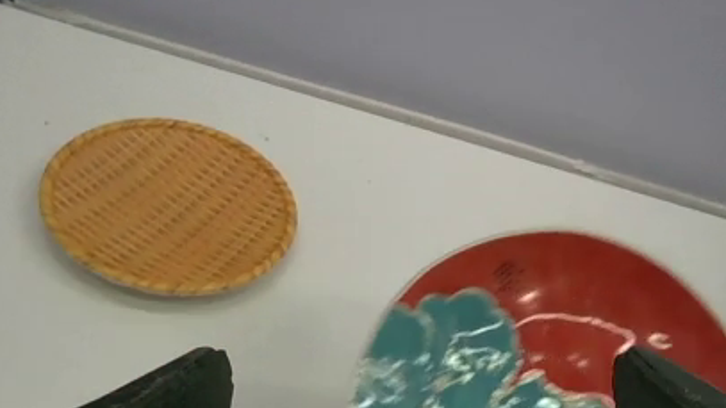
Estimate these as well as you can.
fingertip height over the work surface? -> I'd estimate 290mm.
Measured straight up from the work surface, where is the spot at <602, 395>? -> Its height is 146mm.
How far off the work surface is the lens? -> It's 404mm up.
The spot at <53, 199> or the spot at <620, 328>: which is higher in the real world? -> The spot at <620, 328> is higher.
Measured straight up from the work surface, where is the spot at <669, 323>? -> Its height is 179mm.
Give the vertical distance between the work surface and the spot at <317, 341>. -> It's 0mm up.
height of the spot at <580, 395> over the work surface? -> It's 141mm up.
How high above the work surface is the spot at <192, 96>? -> It's 0mm up.
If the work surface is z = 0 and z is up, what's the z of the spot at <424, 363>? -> It's 124mm up.
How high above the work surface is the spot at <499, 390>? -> It's 128mm up.
